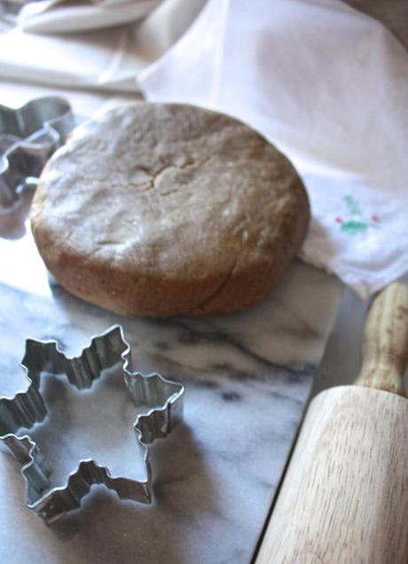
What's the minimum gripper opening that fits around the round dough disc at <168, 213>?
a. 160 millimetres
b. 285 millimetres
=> a
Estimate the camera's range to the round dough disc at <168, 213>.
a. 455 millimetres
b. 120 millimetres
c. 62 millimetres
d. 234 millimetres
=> a
